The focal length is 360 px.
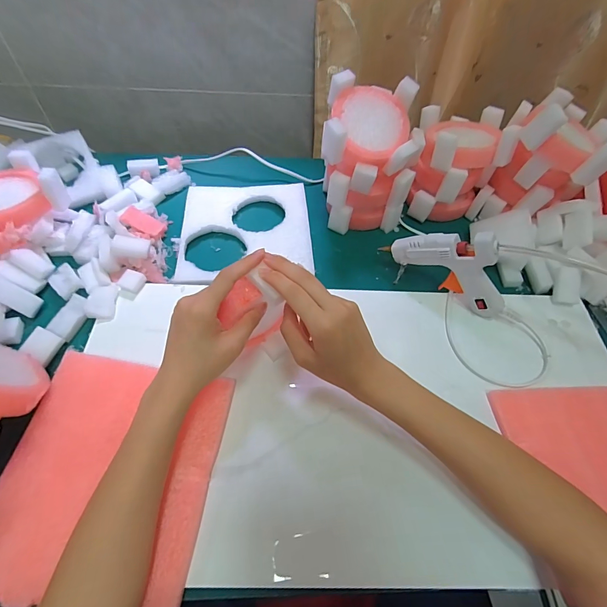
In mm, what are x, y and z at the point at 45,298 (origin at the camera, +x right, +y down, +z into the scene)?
(-311, -6, 439)

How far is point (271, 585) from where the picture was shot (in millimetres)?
291

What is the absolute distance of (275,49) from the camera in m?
0.620

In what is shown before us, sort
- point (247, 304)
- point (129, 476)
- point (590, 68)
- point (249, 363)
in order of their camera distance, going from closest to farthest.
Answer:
point (129, 476) < point (247, 304) < point (249, 363) < point (590, 68)

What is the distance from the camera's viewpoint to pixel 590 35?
571 mm

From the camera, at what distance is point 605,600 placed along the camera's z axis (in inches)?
9.16

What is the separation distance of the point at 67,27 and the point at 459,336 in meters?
0.755

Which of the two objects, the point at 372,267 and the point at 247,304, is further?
the point at 372,267

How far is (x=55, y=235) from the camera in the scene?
18.36 inches

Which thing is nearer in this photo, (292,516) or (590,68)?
(292,516)

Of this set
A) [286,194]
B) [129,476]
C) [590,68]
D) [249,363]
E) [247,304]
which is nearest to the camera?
[129,476]

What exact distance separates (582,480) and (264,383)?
12.38 inches

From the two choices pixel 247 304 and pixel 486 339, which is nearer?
pixel 247 304

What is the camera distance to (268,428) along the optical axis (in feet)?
1.170

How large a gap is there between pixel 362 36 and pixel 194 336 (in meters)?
0.569

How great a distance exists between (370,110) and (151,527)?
48.1cm

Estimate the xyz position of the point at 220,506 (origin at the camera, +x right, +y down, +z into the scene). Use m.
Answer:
(-0.073, 0.179, 0.318)

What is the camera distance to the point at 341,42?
57.4 cm

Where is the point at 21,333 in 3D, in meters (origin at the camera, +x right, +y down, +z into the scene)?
(-0.317, 0.034, 0.408)

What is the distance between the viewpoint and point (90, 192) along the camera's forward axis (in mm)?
523

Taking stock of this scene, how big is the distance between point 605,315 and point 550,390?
0.515 ft

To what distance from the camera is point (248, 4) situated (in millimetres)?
568

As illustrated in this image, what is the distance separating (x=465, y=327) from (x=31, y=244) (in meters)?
0.545
